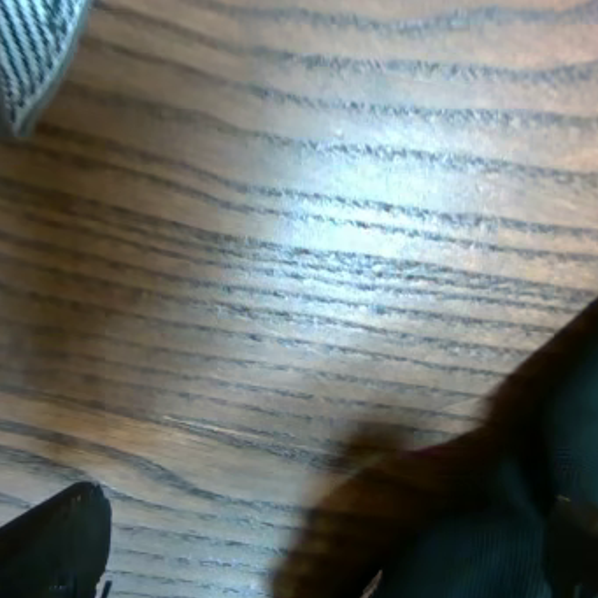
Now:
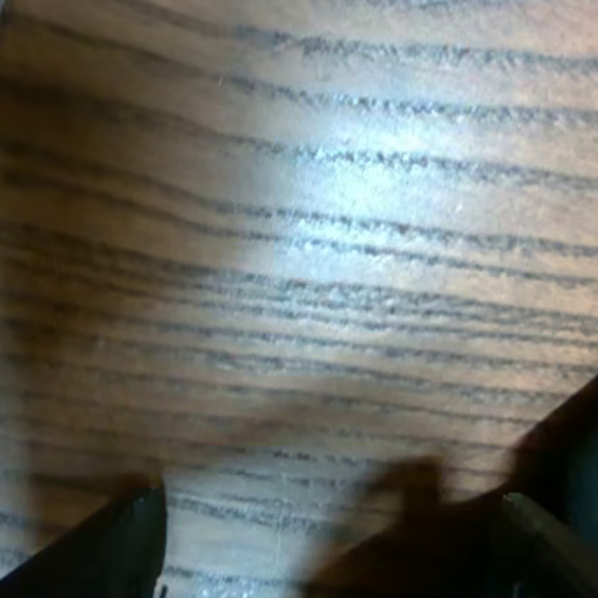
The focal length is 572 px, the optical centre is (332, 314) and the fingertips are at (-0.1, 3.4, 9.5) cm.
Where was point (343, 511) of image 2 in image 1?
[340, 446]
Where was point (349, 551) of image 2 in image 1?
[347, 481]
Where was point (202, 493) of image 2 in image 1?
[223, 425]
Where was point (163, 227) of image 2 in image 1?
[196, 202]
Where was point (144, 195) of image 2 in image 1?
[181, 177]
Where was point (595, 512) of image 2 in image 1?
[566, 453]
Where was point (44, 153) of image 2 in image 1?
[106, 143]
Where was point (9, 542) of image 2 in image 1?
[68, 459]
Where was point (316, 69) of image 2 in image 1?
[316, 79]
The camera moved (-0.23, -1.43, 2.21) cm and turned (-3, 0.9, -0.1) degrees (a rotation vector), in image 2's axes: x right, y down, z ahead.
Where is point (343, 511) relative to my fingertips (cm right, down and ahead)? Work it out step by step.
Same point in image 1: (340, 446)
Lens distortion: small
With the camera's turn undone = (340, 446) rotated by (3, -0.9, 0.1) degrees = (331, 415)
Parallax in y = 415 - 511 = -96 px
Pixels from centre = 415 - 314 = 101 px
Depth = (focal length * move down - pixels from centre * move ahead) / parallax = (572 * (-1.43) - 101 * 2.21) / (-96) = (-817.96 - 223.21) / (-96) = -1041.17 / (-96) = 10.8 cm
Right of the camera = (x - centre x) * depth / focal length = (343 - 332) * 10.8 / 572 = 0.2 cm
Down from the camera = (y - centre y) * depth / focal length = (511 - 314) * 10.8 / 572 = 3.7 cm
From the fingertips = (right, down, depth) - fingertips = (0.2, 3.7, 10.8) - (-0.1, 3.4, 9.5) = (0.3, 0.3, 1.3) cm
Between the fingers? maybe
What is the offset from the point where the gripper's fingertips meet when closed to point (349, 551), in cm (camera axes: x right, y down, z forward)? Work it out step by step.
Same point in image 1: (347, 481)
Lens distortion: small
With the camera's turn undone = (347, 481) rotated by (3, -0.9, 0.1) degrees = (338, 449)
Parallax in y = 449 - 551 = -102 px
Pixels from centre = 449 - 314 = 135 px
Depth = (focal length * move down - pixels from centre * move ahead) / parallax = (572 * (-1.43) - 135 * 2.21) / (-102) = (-817.96 - 298.35) / (-102) = -1116.31 / (-102) = 10.9 cm
Right of the camera = (x - centre x) * depth / focal length = (349 - 332) * 10.9 / 572 = 0.3 cm
Down from the camera = (y - centre y) * depth / focal length = (551 - 314) * 10.9 / 572 = 4.5 cm
From the fingertips = (right, down, depth) - fingertips = (0.3, 4.5, 10.9) - (-0.1, 3.4, 9.5) = (0.4, 1.1, 1.4) cm
Between the fingers? maybe
